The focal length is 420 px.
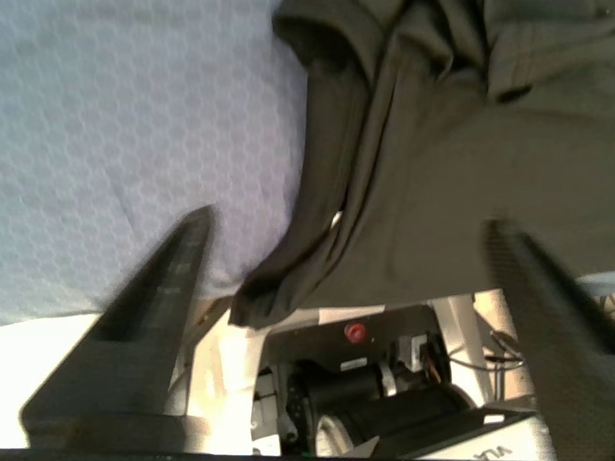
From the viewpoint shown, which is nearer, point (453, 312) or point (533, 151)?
point (533, 151)

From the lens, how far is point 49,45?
155 mm

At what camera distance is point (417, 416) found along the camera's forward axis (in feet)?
1.454

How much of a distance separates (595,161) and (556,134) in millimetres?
37

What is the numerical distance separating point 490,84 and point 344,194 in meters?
0.077

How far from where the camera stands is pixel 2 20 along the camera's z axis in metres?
0.149

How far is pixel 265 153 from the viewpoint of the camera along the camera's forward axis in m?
0.189

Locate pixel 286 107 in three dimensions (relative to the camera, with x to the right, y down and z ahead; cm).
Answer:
(-0.9, -5.4, 18.6)

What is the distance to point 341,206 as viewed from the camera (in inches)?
7.49

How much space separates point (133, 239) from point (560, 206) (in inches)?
9.18

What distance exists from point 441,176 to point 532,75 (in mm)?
59

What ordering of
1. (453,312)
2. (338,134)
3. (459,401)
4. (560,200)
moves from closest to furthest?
(338,134)
(560,200)
(459,401)
(453,312)

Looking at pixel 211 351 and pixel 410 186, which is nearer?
pixel 410 186

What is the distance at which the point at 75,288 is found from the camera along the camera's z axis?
0.676 feet

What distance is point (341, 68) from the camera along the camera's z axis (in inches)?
6.57

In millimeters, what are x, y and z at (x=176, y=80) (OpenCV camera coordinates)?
(-53, -61, 170)

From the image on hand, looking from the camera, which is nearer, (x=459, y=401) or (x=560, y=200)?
(x=560, y=200)

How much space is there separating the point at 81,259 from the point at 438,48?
18.1cm

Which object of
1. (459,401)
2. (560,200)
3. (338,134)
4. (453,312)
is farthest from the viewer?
(453,312)

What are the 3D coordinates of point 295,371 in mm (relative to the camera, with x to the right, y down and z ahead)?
(-16, 189, 552)

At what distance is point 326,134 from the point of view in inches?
6.90

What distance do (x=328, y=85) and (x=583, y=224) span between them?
0.613ft

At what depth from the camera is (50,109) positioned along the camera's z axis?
0.522 feet
